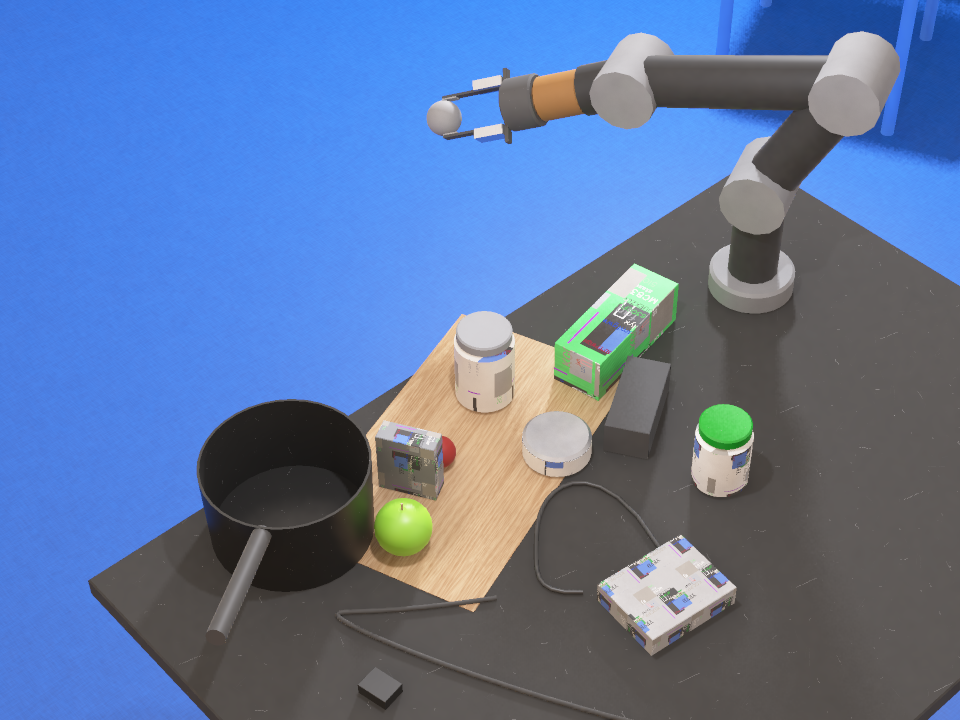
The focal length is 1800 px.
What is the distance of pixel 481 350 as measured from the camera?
2.180 meters

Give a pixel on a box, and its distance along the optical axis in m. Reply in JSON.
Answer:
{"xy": [666, 594], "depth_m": 2.017}

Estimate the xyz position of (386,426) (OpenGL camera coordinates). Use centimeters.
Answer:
(-11.0, -7.9, -212.3)

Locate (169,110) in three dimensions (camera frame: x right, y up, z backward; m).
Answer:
(-0.686, 0.552, -3.972)

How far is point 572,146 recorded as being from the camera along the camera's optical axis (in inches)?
152.07

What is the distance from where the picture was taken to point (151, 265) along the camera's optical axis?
3.607 m

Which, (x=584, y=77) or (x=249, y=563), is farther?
(x=584, y=77)

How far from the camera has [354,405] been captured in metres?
3.324

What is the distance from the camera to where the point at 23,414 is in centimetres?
331.8

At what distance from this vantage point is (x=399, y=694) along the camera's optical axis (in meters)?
1.960

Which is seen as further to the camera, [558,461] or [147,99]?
[147,99]

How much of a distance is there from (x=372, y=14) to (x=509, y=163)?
646 millimetres

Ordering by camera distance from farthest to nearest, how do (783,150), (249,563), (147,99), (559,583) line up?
(147,99)
(783,150)
(559,583)
(249,563)

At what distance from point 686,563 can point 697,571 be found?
0.016 metres

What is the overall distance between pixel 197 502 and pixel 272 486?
3.359 ft

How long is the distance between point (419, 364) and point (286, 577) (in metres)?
1.379

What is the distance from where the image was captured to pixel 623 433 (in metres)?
2.180

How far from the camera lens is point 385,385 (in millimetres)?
3359
